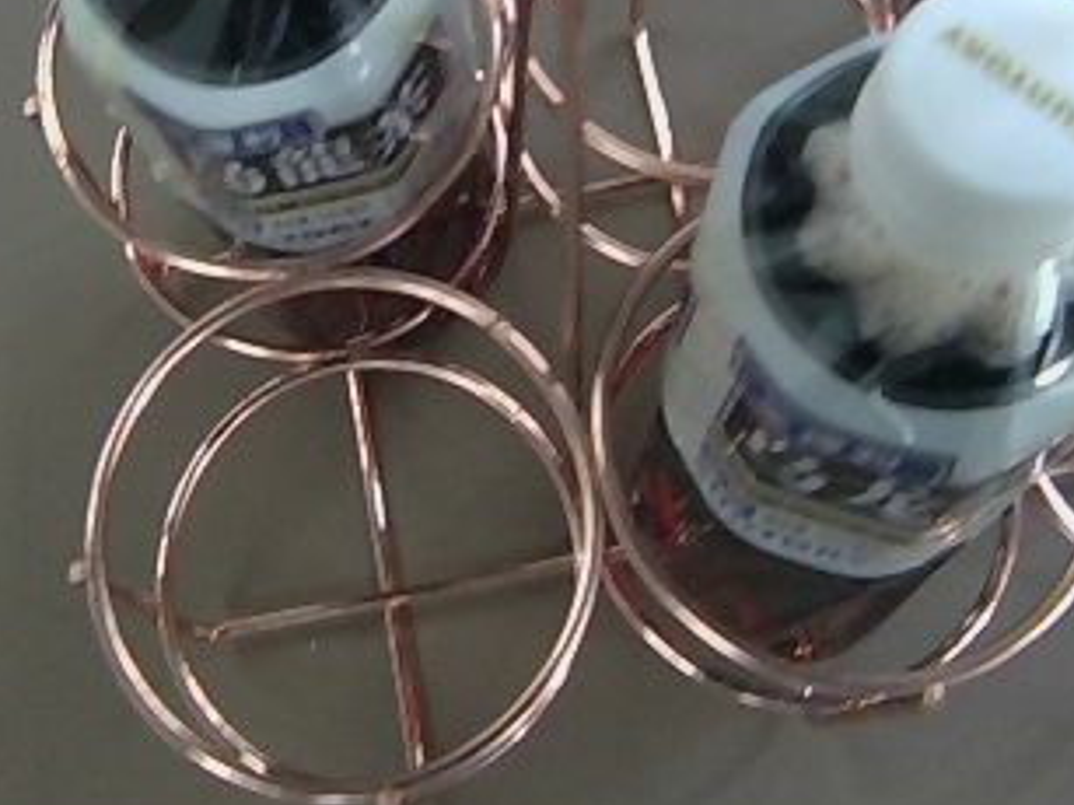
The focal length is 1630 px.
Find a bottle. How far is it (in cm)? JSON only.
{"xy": [928, 218], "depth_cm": 18.7}
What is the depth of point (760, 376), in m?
0.222
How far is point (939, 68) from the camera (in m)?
0.183
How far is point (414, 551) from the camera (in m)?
0.383
